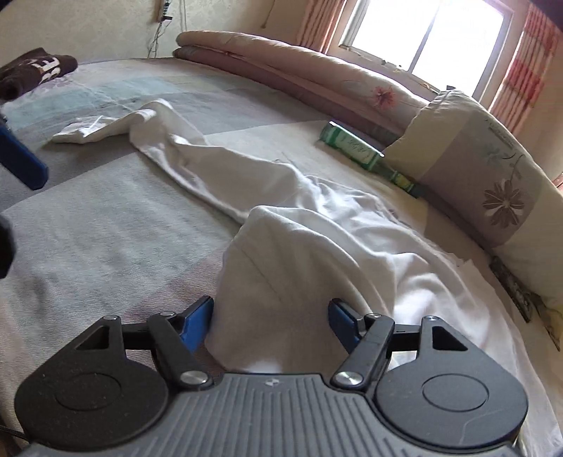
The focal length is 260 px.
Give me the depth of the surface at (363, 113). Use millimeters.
around 717 millimeters

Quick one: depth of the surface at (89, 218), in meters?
around 0.188 meters

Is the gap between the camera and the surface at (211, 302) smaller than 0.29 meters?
yes

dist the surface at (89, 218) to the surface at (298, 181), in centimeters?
around 21.2 centimeters

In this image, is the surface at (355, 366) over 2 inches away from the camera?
yes

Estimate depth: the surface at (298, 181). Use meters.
around 0.277 meters

